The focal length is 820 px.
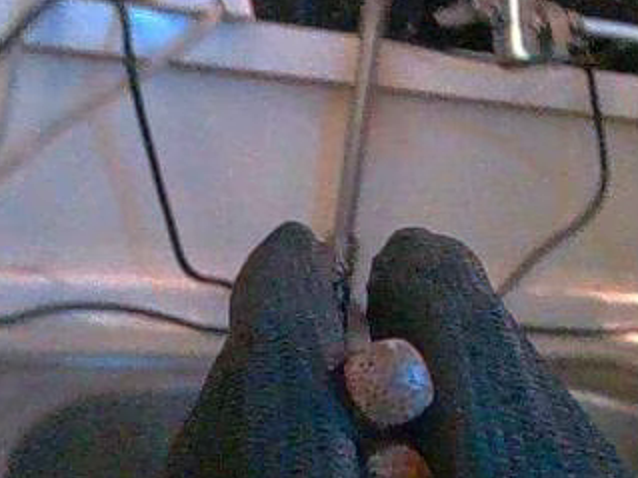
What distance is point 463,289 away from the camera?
8.2cm

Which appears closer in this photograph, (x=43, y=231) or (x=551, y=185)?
(x=43, y=231)

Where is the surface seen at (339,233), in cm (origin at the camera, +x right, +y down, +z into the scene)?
(1.5, -0.5, 60.0)

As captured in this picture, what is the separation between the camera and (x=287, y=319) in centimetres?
7.5

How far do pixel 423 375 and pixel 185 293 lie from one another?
0.55m

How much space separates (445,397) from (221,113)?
546 millimetres

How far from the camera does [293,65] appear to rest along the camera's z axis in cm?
59.1

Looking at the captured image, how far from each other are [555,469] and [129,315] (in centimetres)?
56.1

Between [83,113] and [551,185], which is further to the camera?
[551,185]

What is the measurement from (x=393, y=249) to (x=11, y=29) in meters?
0.46

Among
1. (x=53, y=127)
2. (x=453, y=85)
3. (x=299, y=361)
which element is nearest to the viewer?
(x=299, y=361)

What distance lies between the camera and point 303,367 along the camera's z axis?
0.07 m

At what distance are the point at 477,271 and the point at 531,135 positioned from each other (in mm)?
636

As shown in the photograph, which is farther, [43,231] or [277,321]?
[43,231]

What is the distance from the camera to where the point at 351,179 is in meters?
0.59

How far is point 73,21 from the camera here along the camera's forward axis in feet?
1.75

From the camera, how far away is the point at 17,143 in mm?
535

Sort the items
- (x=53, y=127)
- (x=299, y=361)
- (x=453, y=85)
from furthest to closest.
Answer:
(x=453, y=85), (x=53, y=127), (x=299, y=361)

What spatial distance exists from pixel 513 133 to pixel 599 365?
205 mm

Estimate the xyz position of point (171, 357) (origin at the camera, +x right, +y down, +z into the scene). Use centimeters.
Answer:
(-10.2, 8.2, 55.9)

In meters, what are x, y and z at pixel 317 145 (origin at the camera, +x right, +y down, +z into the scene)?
(-0.002, -0.073, 0.628)

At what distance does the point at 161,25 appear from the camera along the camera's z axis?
0.54 meters

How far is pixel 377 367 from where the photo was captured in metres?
0.07
